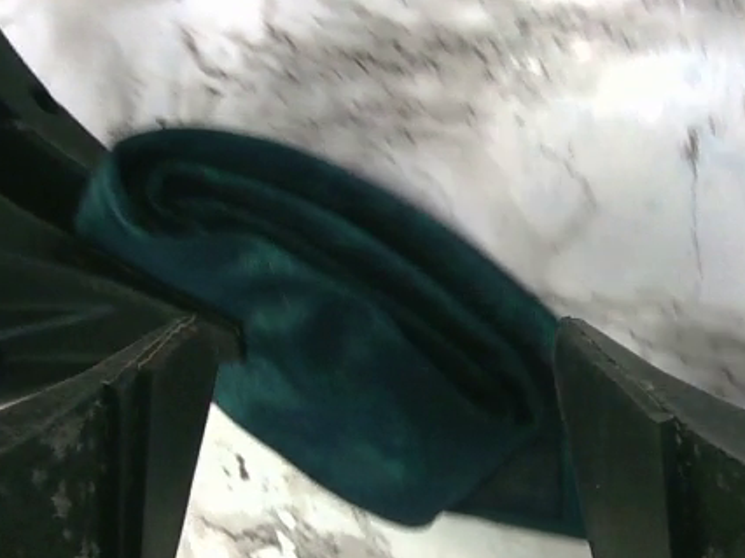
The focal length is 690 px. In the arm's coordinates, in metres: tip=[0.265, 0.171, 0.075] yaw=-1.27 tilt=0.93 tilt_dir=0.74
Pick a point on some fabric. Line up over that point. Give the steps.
Fabric: pixel (394, 373)
Spot straight below the gripper: (480, 303)
Error right in the picture ≈ -0.019 m
Error up in the picture ≈ -0.018 m
Picture right, in the arm's axes = (cos(yaw), sin(yaw)) = (cos(-1.27), sin(-1.27)) = (0.296, -0.955)
Picture up, in the arm's axes = (-sin(yaw), cos(yaw)) = (0.955, 0.296)
Move = error right × picture right + error up × picture up = -0.019 × (0.296, -0.955) + (-0.018) × (0.955, 0.296) = (-0.023, 0.013) m
New position = tip + move = (0.265, 0.171) + (-0.023, 0.013) = (0.242, 0.184) m
Distance to move = √((-0.023)² + 0.013²) = 0.026 m
Already lined up (within 0.02 m)? 0.026 ≥ 0.02, so no
